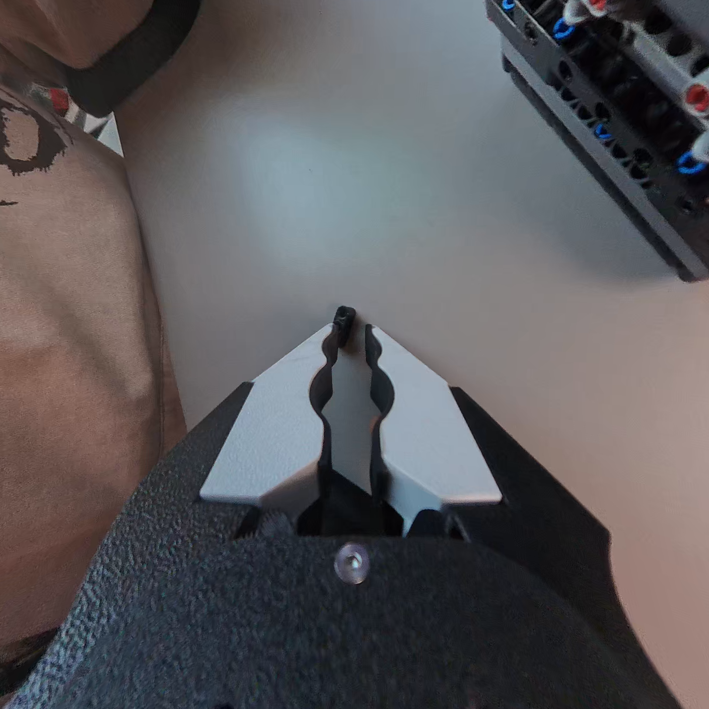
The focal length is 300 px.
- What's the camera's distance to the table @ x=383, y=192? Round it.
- Around 15 cm.
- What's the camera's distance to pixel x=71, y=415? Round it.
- Around 20 cm.
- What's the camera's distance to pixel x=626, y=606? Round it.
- Around 11 cm.
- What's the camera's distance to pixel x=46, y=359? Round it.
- Around 19 cm.
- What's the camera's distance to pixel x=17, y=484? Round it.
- Around 18 cm.
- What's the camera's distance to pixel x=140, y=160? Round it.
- Around 25 cm.
